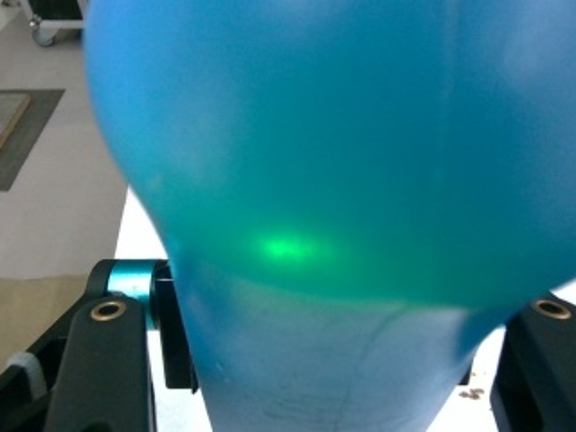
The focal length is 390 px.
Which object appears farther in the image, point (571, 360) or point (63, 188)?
point (63, 188)

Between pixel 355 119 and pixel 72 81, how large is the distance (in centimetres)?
200.4

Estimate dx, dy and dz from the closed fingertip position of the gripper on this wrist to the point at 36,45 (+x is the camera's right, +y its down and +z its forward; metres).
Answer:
(-1.280, -0.874, 1.783)

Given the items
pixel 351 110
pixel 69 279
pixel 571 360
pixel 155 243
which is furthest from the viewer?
pixel 69 279

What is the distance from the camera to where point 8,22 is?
6.791 ft

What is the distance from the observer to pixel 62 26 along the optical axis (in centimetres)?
174.8

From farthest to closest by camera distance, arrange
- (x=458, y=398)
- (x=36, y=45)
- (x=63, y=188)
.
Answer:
1. (x=36, y=45)
2. (x=63, y=188)
3. (x=458, y=398)

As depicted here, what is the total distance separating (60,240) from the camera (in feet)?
3.629

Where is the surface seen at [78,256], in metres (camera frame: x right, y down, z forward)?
(-0.596, 0.115, 1.070)

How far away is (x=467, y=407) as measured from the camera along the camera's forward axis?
243mm

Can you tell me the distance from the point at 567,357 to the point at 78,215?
4.310 feet

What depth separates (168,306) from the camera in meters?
0.086

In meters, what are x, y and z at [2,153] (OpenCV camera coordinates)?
(-1.039, -0.227, 1.348)

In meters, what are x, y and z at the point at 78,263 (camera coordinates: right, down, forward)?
(-0.587, 0.134, 1.055)

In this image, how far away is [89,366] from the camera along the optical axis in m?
0.054

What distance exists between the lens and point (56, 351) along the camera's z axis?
71mm

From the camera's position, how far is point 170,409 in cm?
23.0

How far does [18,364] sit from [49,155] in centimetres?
154.5

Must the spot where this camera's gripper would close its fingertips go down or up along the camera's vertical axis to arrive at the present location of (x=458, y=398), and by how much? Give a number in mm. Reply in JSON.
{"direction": "down", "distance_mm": 106}

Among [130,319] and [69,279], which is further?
[69,279]

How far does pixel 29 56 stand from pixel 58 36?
9.10 inches

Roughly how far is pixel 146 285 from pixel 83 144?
5.014 ft

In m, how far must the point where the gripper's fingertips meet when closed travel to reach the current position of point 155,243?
0.227

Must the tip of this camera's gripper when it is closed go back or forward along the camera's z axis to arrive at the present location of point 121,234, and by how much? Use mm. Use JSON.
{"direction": "forward", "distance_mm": 202}

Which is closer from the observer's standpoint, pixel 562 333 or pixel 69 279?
pixel 562 333

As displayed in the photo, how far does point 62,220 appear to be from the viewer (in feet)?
3.799

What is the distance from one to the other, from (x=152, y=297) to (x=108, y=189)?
129.9 centimetres
